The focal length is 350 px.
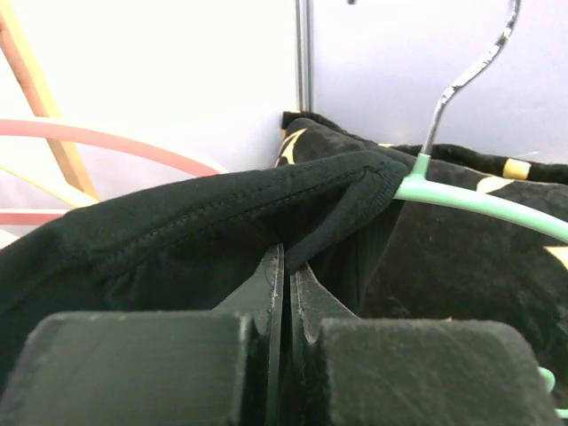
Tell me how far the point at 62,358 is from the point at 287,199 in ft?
0.295

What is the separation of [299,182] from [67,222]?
8.4cm

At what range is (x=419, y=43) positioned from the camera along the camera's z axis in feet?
1.939

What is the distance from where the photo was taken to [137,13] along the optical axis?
1.629ft

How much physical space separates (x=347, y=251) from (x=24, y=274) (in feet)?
0.395

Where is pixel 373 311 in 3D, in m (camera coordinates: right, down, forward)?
(0.134, 0.153, 0.554)

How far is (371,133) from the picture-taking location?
738mm

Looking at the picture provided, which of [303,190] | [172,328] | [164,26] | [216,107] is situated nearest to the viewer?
[172,328]

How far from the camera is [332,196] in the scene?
0.393 ft

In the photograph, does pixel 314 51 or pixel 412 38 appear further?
pixel 314 51

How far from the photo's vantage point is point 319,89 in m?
0.777

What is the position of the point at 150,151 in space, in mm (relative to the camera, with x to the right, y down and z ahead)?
(-111, -52, 276)

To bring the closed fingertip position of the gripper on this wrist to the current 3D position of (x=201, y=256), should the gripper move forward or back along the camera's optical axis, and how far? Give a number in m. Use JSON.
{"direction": "back", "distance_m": 0.020}

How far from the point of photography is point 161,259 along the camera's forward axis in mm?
125

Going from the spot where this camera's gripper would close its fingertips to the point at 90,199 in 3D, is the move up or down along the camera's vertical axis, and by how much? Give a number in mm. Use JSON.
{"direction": "up", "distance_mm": 29}

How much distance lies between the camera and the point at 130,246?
0.118 metres

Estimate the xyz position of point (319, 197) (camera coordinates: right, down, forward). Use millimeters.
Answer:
(10, -6, 119)

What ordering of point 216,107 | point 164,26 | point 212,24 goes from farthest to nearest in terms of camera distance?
point 216,107 → point 212,24 → point 164,26

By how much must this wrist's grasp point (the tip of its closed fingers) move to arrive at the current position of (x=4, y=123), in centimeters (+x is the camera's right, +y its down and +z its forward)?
(-22.7, -9.3, 12.5)

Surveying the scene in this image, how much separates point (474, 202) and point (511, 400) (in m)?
0.116

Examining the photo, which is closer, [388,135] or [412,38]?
[412,38]

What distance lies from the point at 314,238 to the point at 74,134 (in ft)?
0.818

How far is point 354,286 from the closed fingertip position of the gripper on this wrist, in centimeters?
3.1

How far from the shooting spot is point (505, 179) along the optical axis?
508 millimetres

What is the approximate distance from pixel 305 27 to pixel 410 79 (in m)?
0.248

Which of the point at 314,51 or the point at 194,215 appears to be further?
the point at 314,51

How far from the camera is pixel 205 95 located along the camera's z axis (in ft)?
2.050
